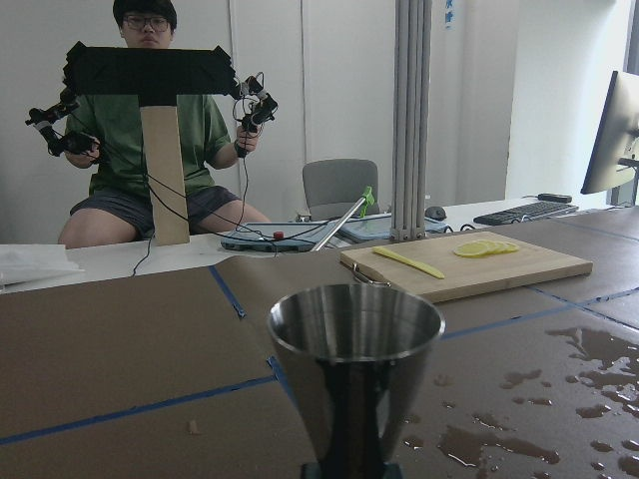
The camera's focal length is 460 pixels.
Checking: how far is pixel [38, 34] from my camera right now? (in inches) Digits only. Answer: 85.5
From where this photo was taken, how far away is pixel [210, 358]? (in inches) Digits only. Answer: 19.4
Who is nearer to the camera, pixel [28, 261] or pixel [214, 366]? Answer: pixel [214, 366]
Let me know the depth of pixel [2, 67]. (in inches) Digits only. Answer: 84.4
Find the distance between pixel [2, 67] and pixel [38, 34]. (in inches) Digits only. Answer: 8.9
